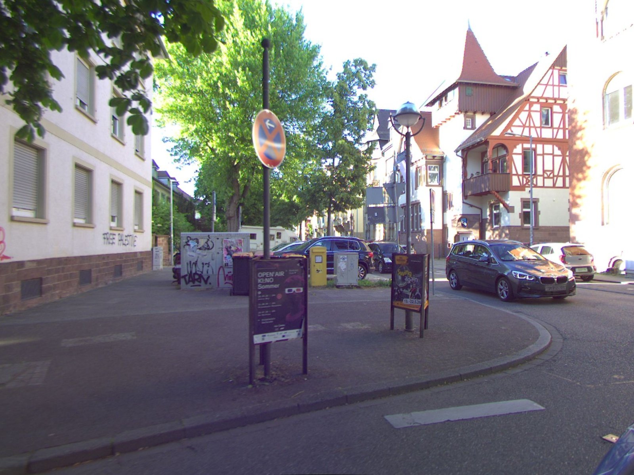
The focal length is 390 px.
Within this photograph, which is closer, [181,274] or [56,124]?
[56,124]

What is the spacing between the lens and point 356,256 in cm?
1264

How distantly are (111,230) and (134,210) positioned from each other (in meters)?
2.99

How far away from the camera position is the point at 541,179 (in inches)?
1146

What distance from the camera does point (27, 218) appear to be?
324 inches

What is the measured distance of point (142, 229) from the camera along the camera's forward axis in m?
16.7

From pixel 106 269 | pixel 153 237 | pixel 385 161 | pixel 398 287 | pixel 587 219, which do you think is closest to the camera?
pixel 398 287

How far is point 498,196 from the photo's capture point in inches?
1194

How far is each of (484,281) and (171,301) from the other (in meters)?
8.53

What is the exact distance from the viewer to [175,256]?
42.0 feet

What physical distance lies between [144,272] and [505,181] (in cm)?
2485

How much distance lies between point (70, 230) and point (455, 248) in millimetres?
11584

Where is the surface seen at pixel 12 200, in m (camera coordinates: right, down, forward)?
(-6.16, -0.73, 8.08)

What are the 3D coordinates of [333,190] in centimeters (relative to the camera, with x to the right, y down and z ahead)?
(104, -279, 2424)

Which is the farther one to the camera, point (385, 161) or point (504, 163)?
point (385, 161)

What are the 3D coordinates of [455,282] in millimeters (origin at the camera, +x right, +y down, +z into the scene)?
(4667, 1459, 13122)

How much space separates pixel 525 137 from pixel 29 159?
30.4 meters

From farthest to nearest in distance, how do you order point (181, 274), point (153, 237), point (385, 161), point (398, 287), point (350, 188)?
point (385, 161), point (350, 188), point (153, 237), point (181, 274), point (398, 287)

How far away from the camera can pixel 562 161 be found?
96.8ft

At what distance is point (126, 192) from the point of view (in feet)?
49.0

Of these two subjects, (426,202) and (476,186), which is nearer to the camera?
(476,186)

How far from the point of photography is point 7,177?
7.63 metres

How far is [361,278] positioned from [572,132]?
13608 millimetres
